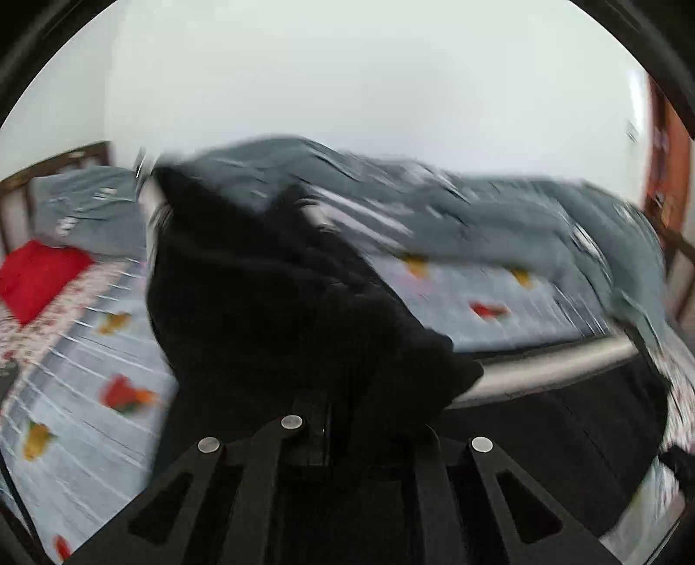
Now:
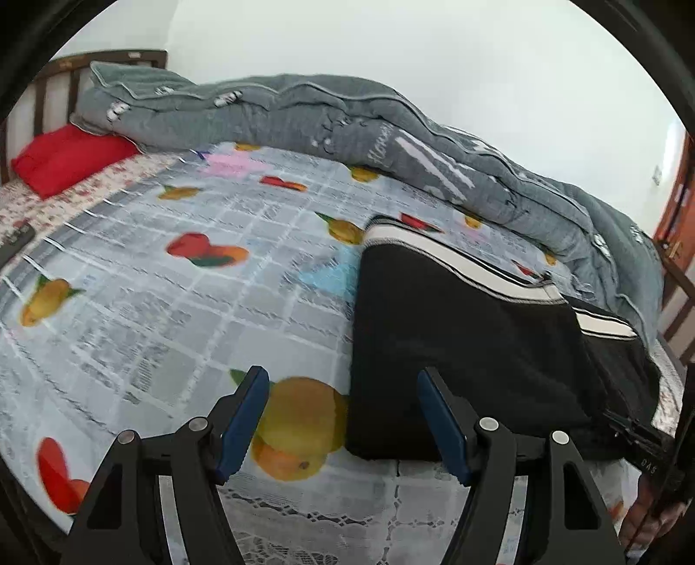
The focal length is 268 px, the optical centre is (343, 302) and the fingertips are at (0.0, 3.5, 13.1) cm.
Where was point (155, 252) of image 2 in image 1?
[97, 402]
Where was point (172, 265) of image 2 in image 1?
[107, 417]
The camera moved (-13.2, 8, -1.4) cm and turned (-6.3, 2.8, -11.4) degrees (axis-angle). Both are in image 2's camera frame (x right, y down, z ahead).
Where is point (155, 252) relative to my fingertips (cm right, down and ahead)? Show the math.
Match in image 1: (97, 402)
Lens distortion: too large to triangulate
Depth by eye: about 19.8 cm
Right of the camera: about -17.2 cm
Down from the camera: about -4.5 cm
Offset = (right, down, depth) - fingertips = (-17.2, -4.5, 19.8) - (0.0, 3.5, 13.1) = (-17.2, -8.0, 6.7) cm
Between the fingers? no
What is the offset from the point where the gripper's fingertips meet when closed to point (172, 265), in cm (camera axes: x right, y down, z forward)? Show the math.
Match in image 1: (107, 417)
Lens distortion: too large to triangulate
Depth by eye: about 19.2 cm
Right of the camera: about -14.5 cm
Down from the camera: about -3.1 cm
Offset = (right, down, depth) - fingertips = (-14.5, -3.1, 19.2) - (0.0, 3.5, 13.1) = (-14.5, -6.6, 6.1) cm
Between the fingers? no
